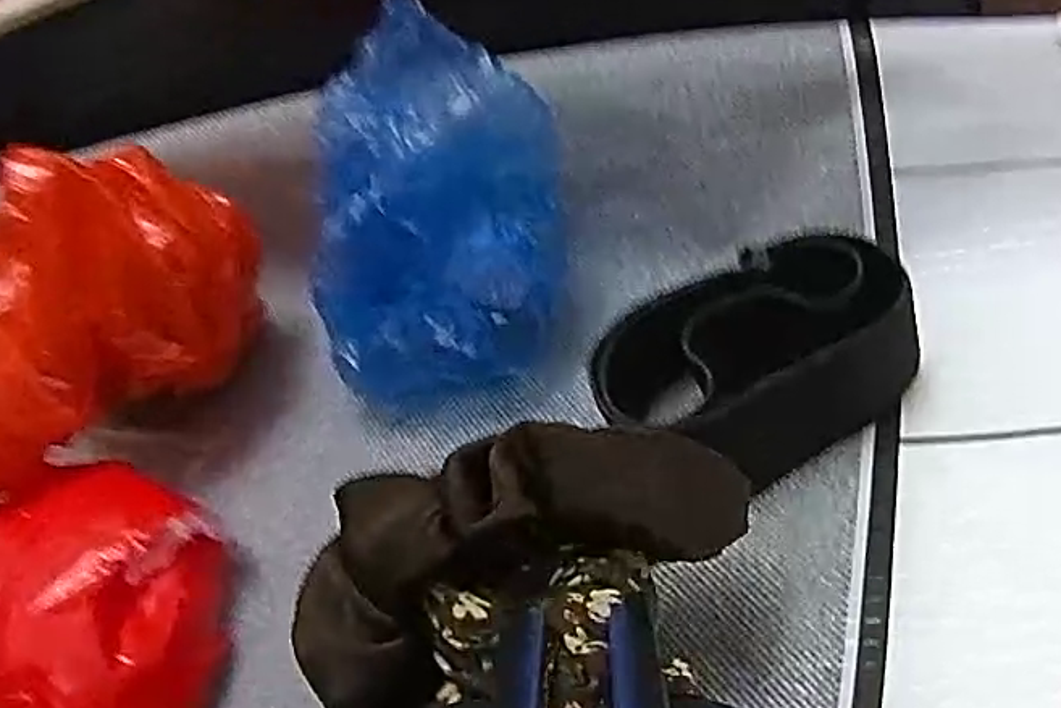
1. Measure the width of the blue bag located at <443, 173> from the image.
A) 3.3 inches B) 0.8 inches C) 1.3 inches D) 2.1 inches
D) 2.1 inches
2. Depth reading at the dark brown scrunchie?
A) 7.3 inches B) 10.4 inches C) 5.1 inches
C) 5.1 inches
3. distance from the blue bag located at <443, 173> to the red bag located at <75, 647>?
A) 2.6 inches B) 4.6 inches
B) 4.6 inches
4. What depth does the camera see the blue bag located at <443, 173> at?
A) 33.5 inches B) 7.6 inches C) 16.0 inches
B) 7.6 inches
